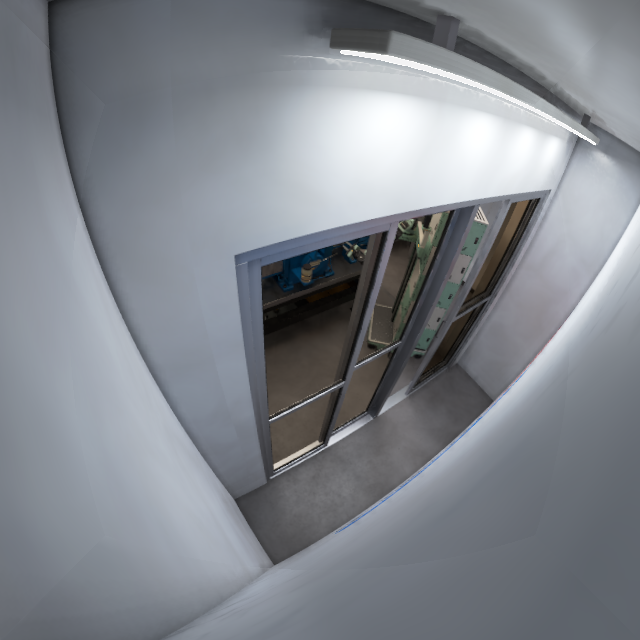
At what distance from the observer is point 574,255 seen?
1859mm

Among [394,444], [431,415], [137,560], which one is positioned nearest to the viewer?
[137,560]

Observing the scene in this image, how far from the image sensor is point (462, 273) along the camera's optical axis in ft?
8.057

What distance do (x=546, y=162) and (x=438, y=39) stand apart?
4.937 ft

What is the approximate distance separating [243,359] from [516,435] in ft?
3.288

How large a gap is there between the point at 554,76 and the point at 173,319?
132.9cm

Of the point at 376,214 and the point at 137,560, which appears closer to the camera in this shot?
the point at 137,560

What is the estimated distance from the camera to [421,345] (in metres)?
3.167

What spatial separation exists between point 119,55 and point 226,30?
0.186 m

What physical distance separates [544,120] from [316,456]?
283.1 centimetres

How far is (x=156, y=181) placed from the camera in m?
0.505

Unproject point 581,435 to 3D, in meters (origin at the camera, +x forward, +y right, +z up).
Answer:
(0.039, 0.045, -0.020)

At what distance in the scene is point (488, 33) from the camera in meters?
0.431

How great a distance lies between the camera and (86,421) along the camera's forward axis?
0.202 meters

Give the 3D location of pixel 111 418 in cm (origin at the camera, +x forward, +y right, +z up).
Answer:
(27.6, -22.1, -10.4)

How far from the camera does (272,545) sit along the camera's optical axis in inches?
77.47

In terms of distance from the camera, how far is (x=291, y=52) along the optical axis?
0.458 metres

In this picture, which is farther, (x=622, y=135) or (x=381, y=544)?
(x=622, y=135)

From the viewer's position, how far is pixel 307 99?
55.3 centimetres

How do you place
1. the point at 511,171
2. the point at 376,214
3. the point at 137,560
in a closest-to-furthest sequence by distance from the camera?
the point at 137,560, the point at 376,214, the point at 511,171

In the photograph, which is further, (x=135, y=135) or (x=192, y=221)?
(x=192, y=221)

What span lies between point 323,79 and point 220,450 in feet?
5.026

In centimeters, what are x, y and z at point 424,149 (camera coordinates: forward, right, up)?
(83.9, 31.8, 51.9)
